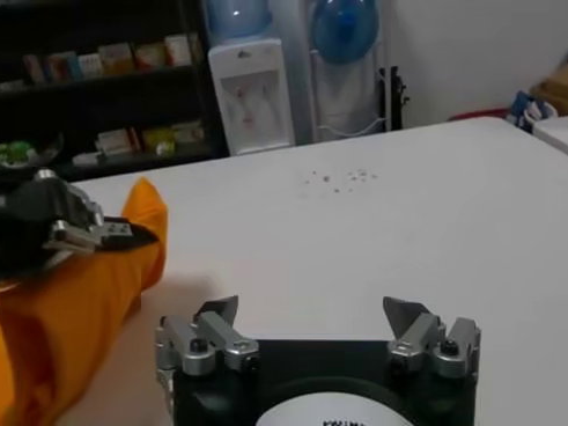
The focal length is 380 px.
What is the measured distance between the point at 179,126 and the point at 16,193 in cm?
179.0

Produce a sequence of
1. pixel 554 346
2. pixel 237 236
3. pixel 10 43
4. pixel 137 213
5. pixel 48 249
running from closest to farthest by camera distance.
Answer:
pixel 48 249 < pixel 554 346 < pixel 137 213 < pixel 237 236 < pixel 10 43

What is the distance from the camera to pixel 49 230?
21.4 centimetres

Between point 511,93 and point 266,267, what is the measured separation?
2103 millimetres

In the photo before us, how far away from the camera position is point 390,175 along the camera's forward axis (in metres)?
0.55

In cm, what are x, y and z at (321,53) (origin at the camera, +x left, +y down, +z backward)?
(-15.3, -65.3, -155.2)

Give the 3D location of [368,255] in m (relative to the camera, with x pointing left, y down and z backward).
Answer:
(-0.089, 0.044, -0.396)

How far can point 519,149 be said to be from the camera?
1.808ft

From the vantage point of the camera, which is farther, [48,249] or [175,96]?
[175,96]

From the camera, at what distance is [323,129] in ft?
6.36

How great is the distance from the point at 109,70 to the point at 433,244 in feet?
5.98

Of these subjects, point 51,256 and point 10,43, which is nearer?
point 51,256

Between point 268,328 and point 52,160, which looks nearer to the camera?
point 268,328

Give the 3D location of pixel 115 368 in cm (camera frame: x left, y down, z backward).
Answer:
(14.2, 13.0, -31.9)

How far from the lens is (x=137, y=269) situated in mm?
314

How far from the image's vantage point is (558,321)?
28.8 centimetres

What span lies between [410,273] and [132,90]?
1910 millimetres

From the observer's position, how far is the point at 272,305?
35.5cm

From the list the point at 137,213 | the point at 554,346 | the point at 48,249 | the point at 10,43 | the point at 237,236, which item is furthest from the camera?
the point at 10,43

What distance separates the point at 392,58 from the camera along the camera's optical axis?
187.5 centimetres

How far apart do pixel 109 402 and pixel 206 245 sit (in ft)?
0.66

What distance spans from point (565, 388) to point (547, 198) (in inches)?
10.37

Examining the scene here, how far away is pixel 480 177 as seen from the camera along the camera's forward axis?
499mm
